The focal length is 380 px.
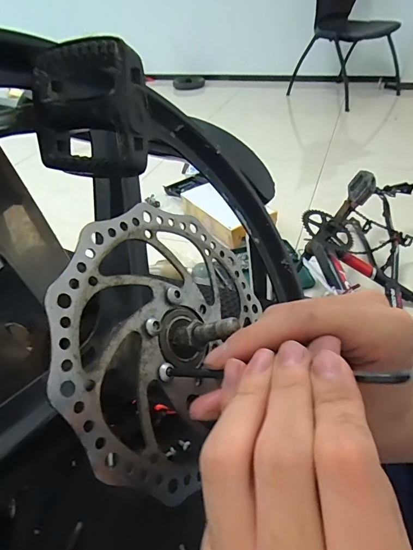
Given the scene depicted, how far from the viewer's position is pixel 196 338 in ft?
0.65

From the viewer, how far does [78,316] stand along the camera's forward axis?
17.0 cm

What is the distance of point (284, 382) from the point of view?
140 millimetres

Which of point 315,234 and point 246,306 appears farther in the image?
point 315,234

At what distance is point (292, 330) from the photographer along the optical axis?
165 millimetres

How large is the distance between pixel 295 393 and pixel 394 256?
112.1cm

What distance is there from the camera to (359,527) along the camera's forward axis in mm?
99

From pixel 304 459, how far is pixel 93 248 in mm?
130

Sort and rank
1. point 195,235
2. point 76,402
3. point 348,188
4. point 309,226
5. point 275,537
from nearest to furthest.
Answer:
1. point 275,537
2. point 76,402
3. point 195,235
4. point 309,226
5. point 348,188

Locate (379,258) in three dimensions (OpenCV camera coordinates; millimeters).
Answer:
(525, -50, 1166)

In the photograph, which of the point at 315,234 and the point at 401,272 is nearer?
the point at 315,234

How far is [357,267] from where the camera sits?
3.499 ft

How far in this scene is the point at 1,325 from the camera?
267 mm

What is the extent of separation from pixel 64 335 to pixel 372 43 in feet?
8.71

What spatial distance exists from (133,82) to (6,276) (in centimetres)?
16.1

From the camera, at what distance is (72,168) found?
246 mm

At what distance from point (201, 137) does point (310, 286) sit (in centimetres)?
87.2

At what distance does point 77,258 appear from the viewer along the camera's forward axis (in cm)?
17.8

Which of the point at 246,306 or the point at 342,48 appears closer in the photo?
the point at 246,306

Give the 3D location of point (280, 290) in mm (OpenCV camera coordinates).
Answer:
(74, 16, 385)

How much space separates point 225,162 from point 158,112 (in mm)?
77

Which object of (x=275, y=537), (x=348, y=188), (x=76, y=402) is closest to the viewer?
(x=275, y=537)

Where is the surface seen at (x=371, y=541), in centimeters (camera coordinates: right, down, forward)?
(4.2, 6.7, 9.7)
